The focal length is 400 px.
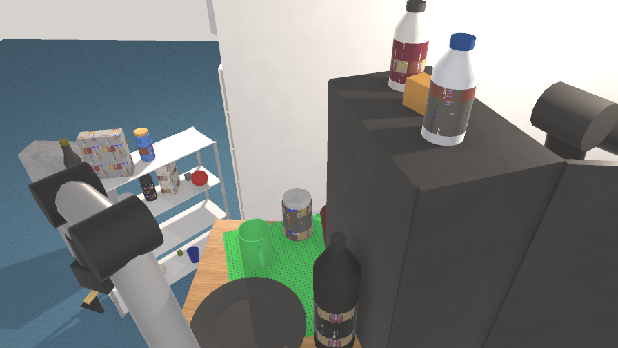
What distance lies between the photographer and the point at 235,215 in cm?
254.8

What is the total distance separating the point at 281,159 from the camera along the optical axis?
1.439 metres

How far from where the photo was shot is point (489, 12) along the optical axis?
3.595 ft

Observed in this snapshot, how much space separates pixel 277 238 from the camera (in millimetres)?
1112

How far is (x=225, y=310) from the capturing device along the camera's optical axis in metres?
0.926

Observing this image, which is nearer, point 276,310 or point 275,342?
point 275,342

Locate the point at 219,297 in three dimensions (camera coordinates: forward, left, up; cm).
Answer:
(94.4, 21.1, -29.1)

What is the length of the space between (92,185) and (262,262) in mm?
475

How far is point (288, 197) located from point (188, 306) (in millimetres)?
356

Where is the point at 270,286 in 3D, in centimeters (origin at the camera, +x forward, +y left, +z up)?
(96.6, 9.3, -27.1)

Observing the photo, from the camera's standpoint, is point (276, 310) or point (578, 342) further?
point (276, 310)

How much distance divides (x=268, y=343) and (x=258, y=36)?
2.737 feet

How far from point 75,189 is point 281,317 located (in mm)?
544

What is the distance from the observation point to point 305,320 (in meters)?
0.887

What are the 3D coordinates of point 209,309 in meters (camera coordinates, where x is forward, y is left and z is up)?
(0.918, 0.229, -0.312)

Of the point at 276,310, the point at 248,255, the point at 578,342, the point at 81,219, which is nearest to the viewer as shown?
the point at 81,219

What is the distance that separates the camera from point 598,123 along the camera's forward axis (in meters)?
0.710

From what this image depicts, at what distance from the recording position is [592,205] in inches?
21.86

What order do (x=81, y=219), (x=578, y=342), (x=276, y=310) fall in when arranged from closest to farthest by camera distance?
1. (x=81, y=219)
2. (x=578, y=342)
3. (x=276, y=310)

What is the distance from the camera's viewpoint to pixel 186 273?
2174mm

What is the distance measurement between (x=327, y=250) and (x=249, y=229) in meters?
0.386

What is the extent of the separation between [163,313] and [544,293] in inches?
23.86

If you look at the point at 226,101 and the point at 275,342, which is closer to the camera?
the point at 275,342
